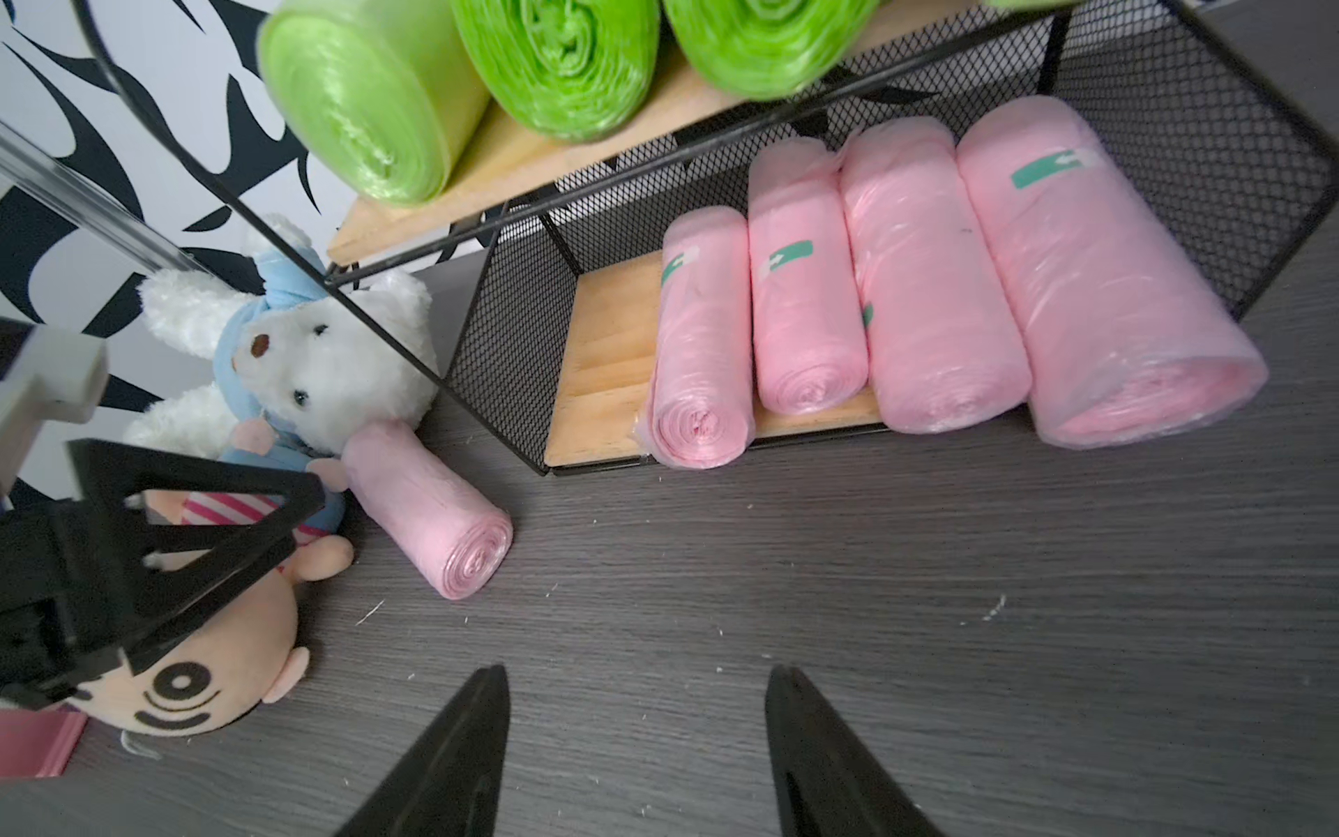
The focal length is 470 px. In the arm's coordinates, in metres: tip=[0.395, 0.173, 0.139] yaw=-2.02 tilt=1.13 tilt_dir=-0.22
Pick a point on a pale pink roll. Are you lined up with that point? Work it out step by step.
Pale pink roll: pixel (950, 373)
Spot straight below the gripper: (778, 734)
Error right in the image ≈ 0.089 m
Error up in the image ≈ 0.098 m
Image right, in the arm's axes = (cos(yaw), sin(yaw)) = (cos(-2.02), sin(-2.02)) = (-0.434, -0.901)
Image up, in the arm's axes = (-sin(yaw), cos(yaw)) = (0.901, -0.434)
Move = error right · image right + error up · image up = 0.089 · (-0.434, -0.901) + 0.098 · (0.901, -0.434) = (0.050, -0.123) m
New position = tip + move = (0.395, 0.173) + (0.050, -0.123) = (0.445, 0.050) m
Distance to move = √(0.050² + (-0.123)²) = 0.133 m
Lined up (within 0.02 m)? 0.133 ≥ 0.02, so no
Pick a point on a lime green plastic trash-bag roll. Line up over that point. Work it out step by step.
Lime green plastic trash-bag roll: pixel (379, 94)
Spot straight below the gripper: (778, 734)
Error right in the image ≈ -0.039 m
Error up in the image ≈ 0.119 m
Image right, in the arm's axes = (cos(yaw), sin(yaw)) = (cos(-2.02), sin(-2.02)) = (-0.434, -0.901)
Image up, in the arm's axes = (-sin(yaw), cos(yaw)) = (0.901, -0.434)
Move = error right · image right + error up · image up = -0.039 · (-0.434, -0.901) + 0.119 · (0.901, -0.434) = (0.124, -0.017) m
New position = tip + move = (0.395, 0.173) + (0.124, -0.017) = (0.519, 0.156) m
Distance to move = √(0.124² + (-0.017)²) = 0.125 m
Lined up already (within 0.02 m)? 0.125 ≥ 0.02, so no
